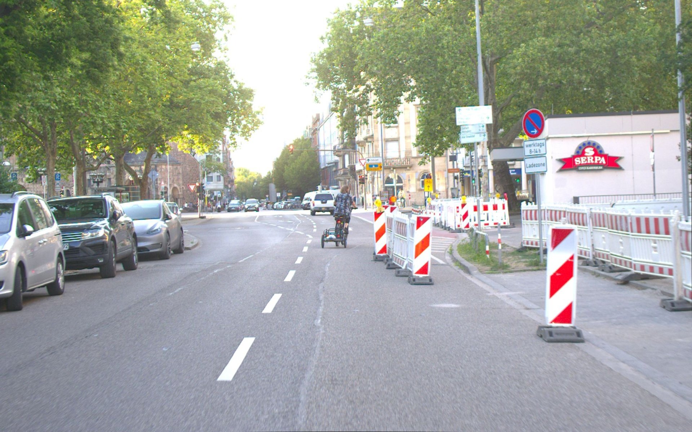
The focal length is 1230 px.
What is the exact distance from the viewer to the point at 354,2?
70.7 m

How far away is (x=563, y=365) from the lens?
36.1 feet

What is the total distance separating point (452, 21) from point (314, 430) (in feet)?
177

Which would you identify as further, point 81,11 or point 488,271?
point 81,11

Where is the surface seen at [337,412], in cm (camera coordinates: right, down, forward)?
(-4, 139, 859)

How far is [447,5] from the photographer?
220 feet

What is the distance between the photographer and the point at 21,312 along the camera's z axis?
1669 centimetres

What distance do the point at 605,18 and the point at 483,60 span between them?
926 cm

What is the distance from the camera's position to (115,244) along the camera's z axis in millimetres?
24165

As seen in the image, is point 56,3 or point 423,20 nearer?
point 56,3

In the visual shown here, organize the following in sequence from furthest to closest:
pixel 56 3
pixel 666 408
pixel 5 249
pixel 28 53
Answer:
1. pixel 56 3
2. pixel 28 53
3. pixel 5 249
4. pixel 666 408

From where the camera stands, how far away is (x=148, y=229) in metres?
32.0

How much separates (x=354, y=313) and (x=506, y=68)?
54643 millimetres

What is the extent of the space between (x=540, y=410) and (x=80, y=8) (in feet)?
86.3

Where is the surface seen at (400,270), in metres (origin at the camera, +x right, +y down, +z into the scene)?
(1.13, 1.18, 24.70)

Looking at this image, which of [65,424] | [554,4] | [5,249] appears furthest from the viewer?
[554,4]

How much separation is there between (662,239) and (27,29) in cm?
1917

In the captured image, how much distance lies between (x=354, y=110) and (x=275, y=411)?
6462 cm

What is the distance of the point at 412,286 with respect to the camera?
2063cm

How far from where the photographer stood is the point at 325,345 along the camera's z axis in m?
12.4

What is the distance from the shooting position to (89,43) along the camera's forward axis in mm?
32557

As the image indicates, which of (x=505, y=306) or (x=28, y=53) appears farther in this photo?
(x=28, y=53)

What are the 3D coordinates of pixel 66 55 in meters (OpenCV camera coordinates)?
(-7.55, -4.22, 33.61)
